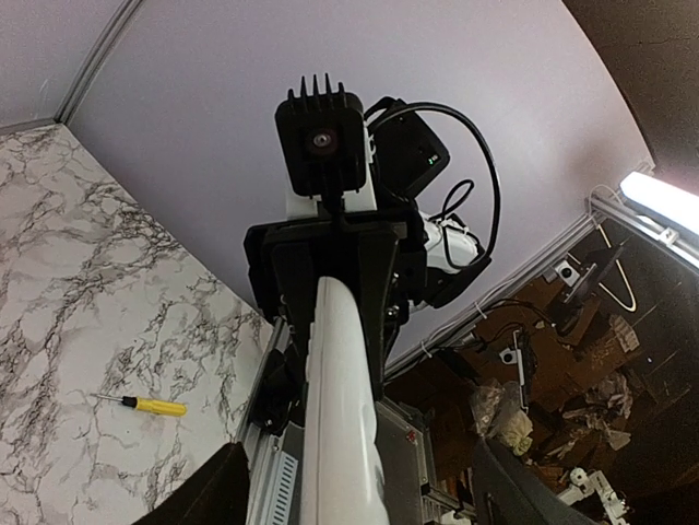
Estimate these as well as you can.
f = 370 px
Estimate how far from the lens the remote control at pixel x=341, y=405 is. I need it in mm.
Estimated at 97 millimeters.

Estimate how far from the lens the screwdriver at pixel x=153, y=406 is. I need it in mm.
Estimated at 435 millimeters.

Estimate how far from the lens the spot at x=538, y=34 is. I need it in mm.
Estimated at 567 millimeters.

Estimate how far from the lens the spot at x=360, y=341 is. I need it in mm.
Estimated at 133 millimeters.

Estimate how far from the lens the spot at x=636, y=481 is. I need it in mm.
Estimated at 2443 millimeters.

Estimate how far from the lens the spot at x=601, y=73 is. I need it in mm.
Estimated at 585 millimeters.

